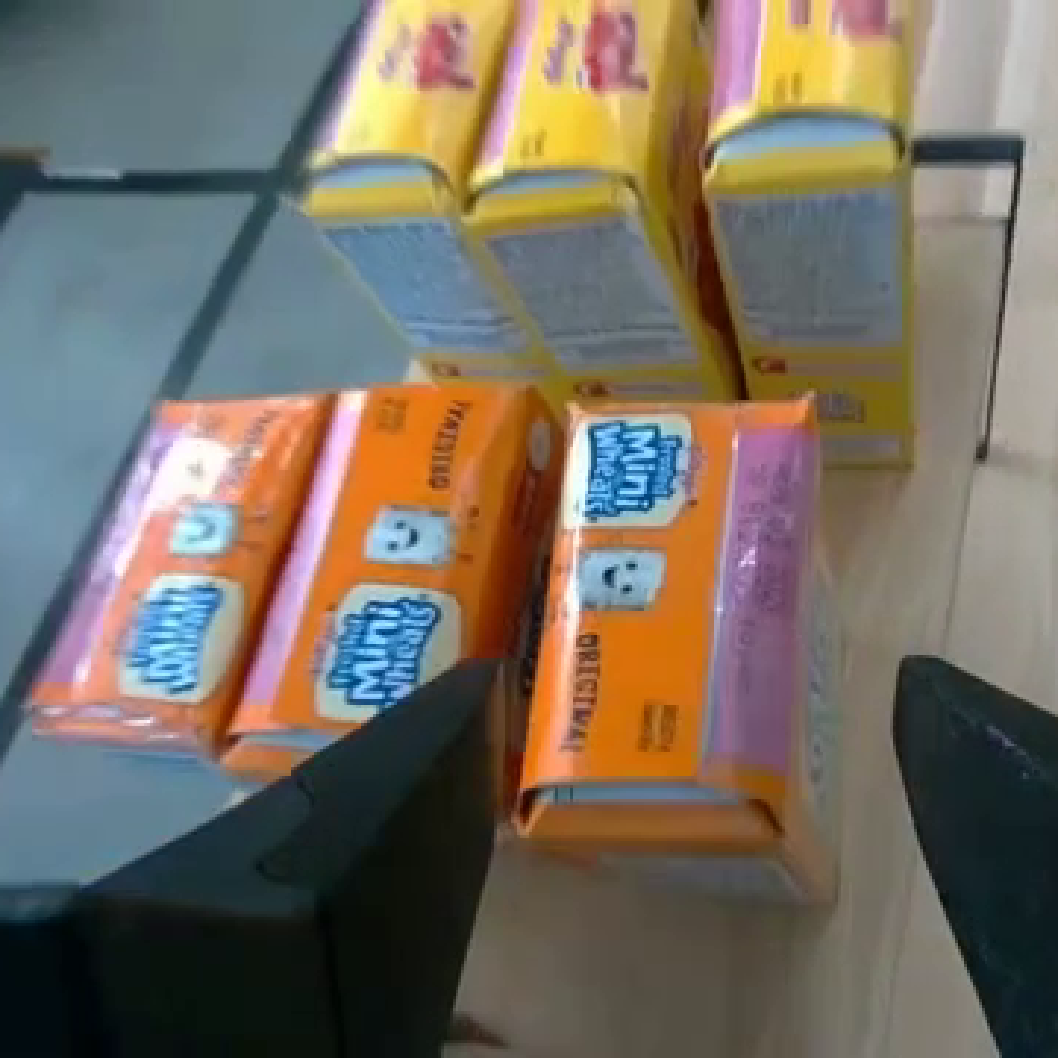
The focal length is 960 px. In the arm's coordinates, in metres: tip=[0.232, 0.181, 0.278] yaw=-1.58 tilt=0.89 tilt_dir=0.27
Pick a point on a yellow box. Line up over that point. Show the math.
Yellow box: at (389, 166)
Going straight down, the gripper lands at: (760, 759)
Gap right in the picture ≈ -0.070 m
Gap up in the picture ≈ 0.133 m
Picture right, in the arm's axes = (cos(yaw), sin(yaw)) = (cos(-1.58), sin(-1.58)) = (-0.009, -1.000)
Picture up, in the arm's axes = (-sin(yaw), cos(yaw)) = (1.000, -0.009)
Move = gap right × picture right + gap up × picture up = -0.070 × (-0.009, -1.000) + 0.133 × (1.000, -0.009) = (0.134, 0.069) m
New position = tip + move = (0.232, 0.181) + (0.134, 0.069) = (0.366, 0.250) m
Distance to move = √(0.134² + 0.069²) = 0.151 m
Lined up to begin with (within 0.02 m)? 0.151 ≥ 0.02, so no
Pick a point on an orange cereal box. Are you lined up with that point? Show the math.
Orange cereal box: at (421, 539)
Going straight down, the gripper lands at: (760, 759)
Gap right in the picture ≈ -0.054 m
Gap up in the picture ≈ 0.042 m
Picture right, in the arm's axes = (cos(yaw), sin(yaw)) = (cos(-1.58), sin(-1.58)) = (-0.009, -1.000)
Picture up, in the arm's axes = (-sin(yaw), cos(yaw)) = (1.000, -0.009)
Move = gap right × picture right + gap up × picture up = -0.054 × (-0.009, -1.000) + 0.042 × (1.000, -0.009) = (0.042, 0.054) m
New position = tip + move = (0.232, 0.181) + (0.042, 0.054) = (0.274, 0.235) m
Distance to move = √(0.042² + 0.054²) = 0.068 m
Lined up (within 0.02 m)? 0.068 ≥ 0.02, so no
